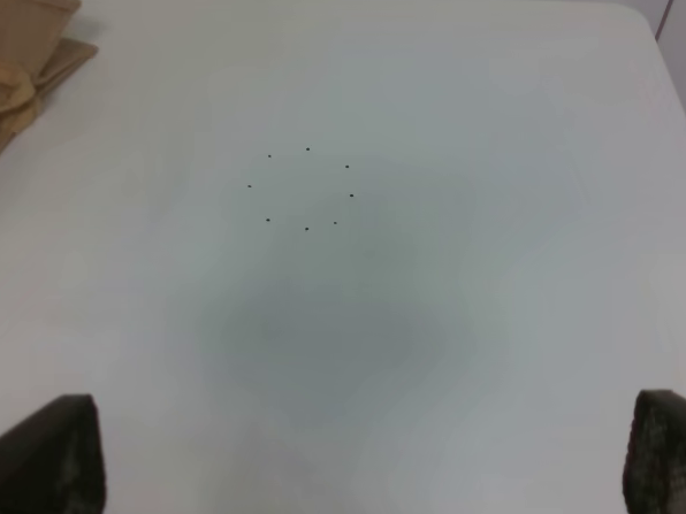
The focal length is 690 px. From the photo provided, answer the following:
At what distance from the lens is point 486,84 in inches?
24.01

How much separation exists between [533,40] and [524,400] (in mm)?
384

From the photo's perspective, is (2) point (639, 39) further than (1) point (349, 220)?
Yes

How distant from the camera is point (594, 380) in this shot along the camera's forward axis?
41.7cm

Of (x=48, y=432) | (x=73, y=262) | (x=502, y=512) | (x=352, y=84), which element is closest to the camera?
(x=48, y=432)

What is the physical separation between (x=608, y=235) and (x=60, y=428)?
0.46 m

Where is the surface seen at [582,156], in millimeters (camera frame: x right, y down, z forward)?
(188, -78, 548)

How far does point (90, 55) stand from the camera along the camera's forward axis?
0.63 m

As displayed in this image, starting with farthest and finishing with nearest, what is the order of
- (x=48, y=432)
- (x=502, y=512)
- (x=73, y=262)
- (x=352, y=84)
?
1. (x=352, y=84)
2. (x=73, y=262)
3. (x=502, y=512)
4. (x=48, y=432)

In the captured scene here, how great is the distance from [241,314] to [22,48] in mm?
306

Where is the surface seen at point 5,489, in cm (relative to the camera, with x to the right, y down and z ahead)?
(-4.2, 2.9, 8.7)

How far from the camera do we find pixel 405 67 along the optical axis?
2.058 feet

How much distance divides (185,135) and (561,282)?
1.024 feet

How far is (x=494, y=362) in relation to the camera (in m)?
0.42

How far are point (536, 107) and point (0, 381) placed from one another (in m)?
0.45

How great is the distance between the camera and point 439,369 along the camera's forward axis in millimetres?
421

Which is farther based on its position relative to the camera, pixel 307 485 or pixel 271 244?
pixel 271 244

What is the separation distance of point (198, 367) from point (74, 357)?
3.02 inches

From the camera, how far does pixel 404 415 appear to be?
0.40 m

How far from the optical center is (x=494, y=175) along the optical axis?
21.02 inches

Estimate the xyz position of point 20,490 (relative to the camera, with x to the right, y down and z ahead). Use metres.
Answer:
(-0.042, 0.030, 0.090)

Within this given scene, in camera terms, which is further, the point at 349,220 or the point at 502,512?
the point at 349,220

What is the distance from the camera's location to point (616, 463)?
383mm
